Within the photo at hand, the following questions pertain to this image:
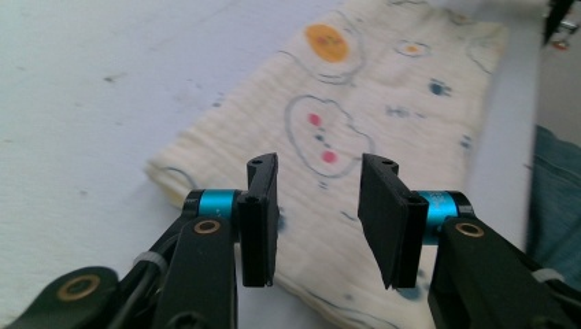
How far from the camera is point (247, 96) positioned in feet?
0.571

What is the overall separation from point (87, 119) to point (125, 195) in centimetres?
6.2

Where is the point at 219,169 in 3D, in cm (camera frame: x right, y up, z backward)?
(-3.5, -0.2, -14.8)

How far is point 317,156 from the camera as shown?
17.4 cm

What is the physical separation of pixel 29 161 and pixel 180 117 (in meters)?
0.079

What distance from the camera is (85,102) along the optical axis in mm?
182

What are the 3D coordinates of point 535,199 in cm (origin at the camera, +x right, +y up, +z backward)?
(24.6, -3.5, -29.7)

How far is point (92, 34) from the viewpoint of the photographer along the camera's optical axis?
0.735 ft

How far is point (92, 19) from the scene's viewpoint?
236 mm

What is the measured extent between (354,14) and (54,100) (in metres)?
0.227

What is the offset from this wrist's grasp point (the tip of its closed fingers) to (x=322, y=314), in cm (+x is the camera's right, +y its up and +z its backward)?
(0.4, -5.5, -1.1)

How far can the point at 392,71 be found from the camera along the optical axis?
0.232 meters

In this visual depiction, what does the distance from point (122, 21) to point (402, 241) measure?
26.9cm

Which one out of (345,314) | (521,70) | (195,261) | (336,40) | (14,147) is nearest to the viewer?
(195,261)

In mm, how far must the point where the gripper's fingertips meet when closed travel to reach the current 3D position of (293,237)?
41

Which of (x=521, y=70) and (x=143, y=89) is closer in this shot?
(x=143, y=89)

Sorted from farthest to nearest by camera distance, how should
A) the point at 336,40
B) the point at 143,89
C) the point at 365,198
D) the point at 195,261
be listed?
the point at 336,40 > the point at 143,89 > the point at 365,198 > the point at 195,261

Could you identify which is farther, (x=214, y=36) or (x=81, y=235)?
(x=214, y=36)

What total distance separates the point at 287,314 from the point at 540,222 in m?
0.290

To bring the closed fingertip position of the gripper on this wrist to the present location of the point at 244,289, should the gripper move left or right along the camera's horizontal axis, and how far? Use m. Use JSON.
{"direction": "left", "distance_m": 0.029}

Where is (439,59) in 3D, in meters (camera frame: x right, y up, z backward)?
(0.125, 0.089, -0.249)

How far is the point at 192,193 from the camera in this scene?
3.23 inches

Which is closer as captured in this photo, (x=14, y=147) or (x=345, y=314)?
(x=345, y=314)

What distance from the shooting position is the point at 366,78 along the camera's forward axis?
0.223 m

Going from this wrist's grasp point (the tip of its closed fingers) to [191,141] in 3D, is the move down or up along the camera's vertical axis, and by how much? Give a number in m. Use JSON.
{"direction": "up", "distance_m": 0.019}

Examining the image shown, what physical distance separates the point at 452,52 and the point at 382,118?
120 mm

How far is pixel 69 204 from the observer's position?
5.56 inches
